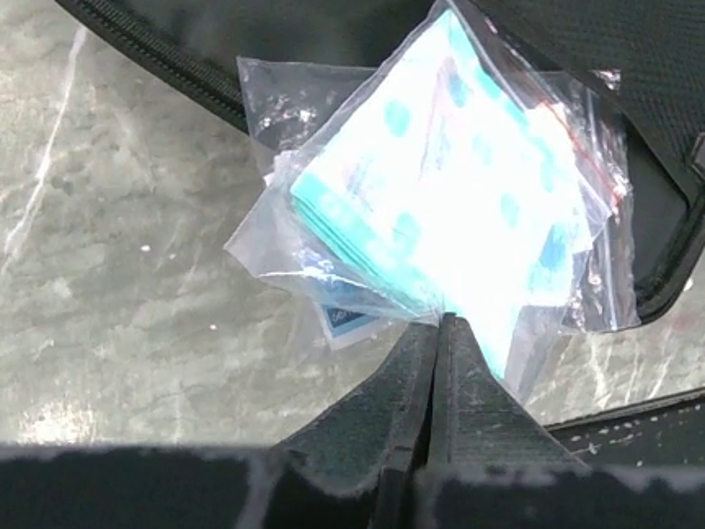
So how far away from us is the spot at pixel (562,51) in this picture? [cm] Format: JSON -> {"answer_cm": 22.2}
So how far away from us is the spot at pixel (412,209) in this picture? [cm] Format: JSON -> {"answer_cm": 16.1}
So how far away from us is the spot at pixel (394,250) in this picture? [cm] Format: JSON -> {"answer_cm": 15.6}
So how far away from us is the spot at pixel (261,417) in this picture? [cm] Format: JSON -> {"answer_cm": 33.7}
